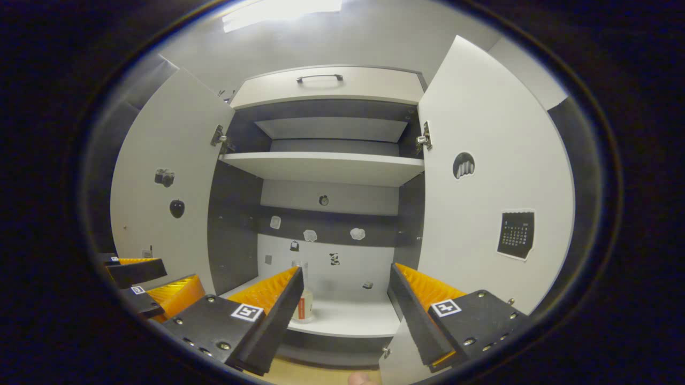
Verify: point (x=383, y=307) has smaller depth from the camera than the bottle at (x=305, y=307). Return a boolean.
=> False
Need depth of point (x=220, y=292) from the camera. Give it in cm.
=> Approximately 30.3 centimetres.
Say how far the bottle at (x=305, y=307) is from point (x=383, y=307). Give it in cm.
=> Approximately 24.7 centimetres.
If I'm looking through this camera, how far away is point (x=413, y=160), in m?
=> Approximately 0.316 metres.
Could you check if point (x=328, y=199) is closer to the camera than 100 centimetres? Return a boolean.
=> True
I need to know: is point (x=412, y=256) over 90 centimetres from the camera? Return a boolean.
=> False
